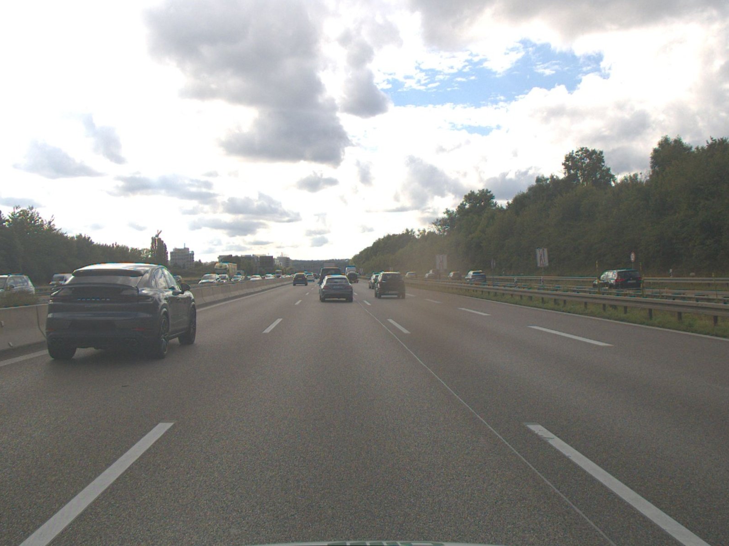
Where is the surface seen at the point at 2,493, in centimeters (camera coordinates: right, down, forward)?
(-251, 146, 504)

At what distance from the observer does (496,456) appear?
6.13 m

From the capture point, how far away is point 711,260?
5249cm

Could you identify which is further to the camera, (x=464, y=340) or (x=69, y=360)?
(x=464, y=340)

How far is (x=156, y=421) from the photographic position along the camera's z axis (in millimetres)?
7536

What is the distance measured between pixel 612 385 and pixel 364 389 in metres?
3.34

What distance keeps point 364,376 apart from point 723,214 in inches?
1964

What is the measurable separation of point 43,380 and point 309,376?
3.83m

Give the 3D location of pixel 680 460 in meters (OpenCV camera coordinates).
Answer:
(2.54, 1.44, 5.99)

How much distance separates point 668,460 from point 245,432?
368 centimetres

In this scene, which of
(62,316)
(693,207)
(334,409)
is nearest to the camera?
(334,409)

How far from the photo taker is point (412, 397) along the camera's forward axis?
352 inches

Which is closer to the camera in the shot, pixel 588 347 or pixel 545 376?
pixel 545 376

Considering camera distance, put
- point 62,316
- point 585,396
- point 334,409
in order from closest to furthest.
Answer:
point 334,409 → point 585,396 → point 62,316

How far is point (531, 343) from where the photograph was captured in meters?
15.3

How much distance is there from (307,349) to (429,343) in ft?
9.28

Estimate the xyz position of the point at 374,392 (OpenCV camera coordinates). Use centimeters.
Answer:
(13, 145, 941)

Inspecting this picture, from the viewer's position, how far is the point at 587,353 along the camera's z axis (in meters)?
13.6

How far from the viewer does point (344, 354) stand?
44.3 feet

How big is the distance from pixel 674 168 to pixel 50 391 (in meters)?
61.5

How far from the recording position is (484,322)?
2177cm

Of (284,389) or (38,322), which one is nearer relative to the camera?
(284,389)

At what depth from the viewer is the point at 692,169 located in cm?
5885
